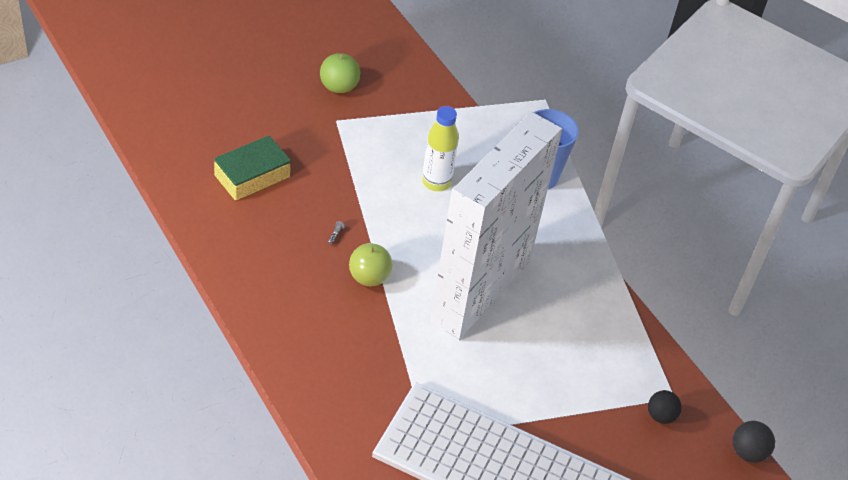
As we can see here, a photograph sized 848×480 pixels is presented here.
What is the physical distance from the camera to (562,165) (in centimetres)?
207.6

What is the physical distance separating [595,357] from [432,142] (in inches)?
16.07

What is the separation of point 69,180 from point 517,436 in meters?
1.680

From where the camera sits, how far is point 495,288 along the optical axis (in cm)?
192.4

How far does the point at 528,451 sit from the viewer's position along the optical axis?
69.74 inches

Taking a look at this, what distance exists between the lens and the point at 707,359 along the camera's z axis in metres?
2.948

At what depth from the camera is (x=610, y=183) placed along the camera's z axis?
9.975ft

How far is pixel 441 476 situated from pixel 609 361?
0.325m

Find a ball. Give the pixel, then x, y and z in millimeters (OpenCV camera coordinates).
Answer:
(664, 406), at (328, 227, 1812)

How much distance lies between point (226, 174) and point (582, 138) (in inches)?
60.27

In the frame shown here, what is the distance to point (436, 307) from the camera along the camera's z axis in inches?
74.19

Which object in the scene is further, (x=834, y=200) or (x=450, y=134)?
(x=834, y=200)

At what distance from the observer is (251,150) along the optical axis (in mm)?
2057

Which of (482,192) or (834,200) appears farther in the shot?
(834,200)

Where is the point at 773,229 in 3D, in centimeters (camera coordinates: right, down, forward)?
(73.9, -2.2, 281.4)

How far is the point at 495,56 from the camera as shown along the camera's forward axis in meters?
3.547

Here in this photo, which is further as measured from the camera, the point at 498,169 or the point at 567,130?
the point at 567,130

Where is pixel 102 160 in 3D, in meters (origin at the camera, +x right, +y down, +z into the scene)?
(-0.764, -0.189, 3.163)
